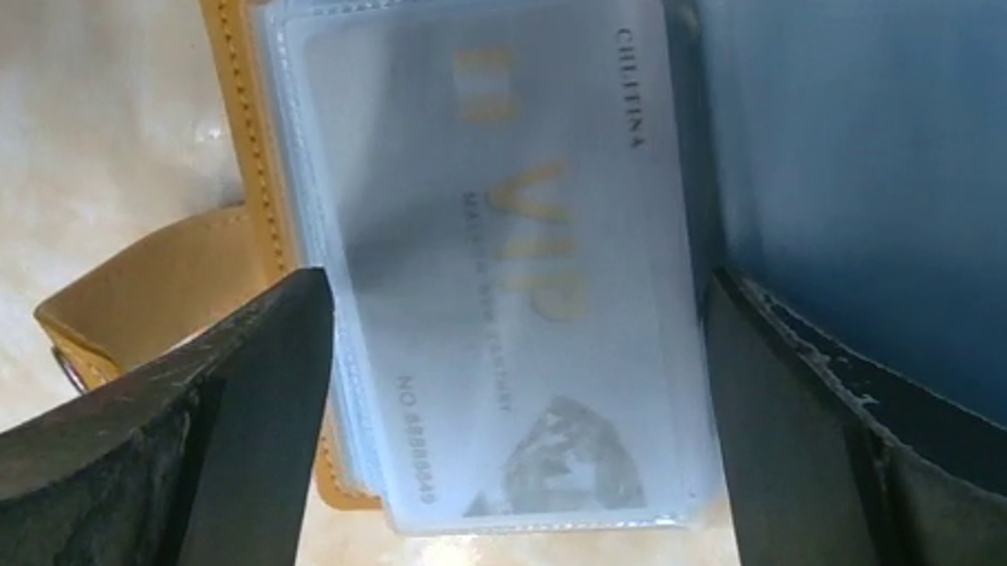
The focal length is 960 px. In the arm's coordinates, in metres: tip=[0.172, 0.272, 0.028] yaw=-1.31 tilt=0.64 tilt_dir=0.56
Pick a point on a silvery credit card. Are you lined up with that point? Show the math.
Silvery credit card: pixel (485, 192)
Going straight down, the gripper lands at: (517, 287)
Error right in the image ≈ -0.003 m
Error up in the image ≈ 0.017 m
Image right, in the arm's axes = (cos(yaw), sin(yaw)) = (cos(-1.31), sin(-1.31)) = (0.258, -0.966)
Image up, in the arm's axes = (-sin(yaw), cos(yaw)) = (0.966, 0.258)
Move = error right × image right + error up × image up = -0.003 × (0.258, -0.966) + 0.017 × (0.966, 0.258) = (0.016, 0.007) m
Target = tip + move = (0.172, 0.272) + (0.016, 0.007) = (0.188, 0.279) m
Distance to move = √(0.016² + 0.007²) = 0.017 m
Lined up (within 0.02 m)? 0.017 < 0.02, so yes
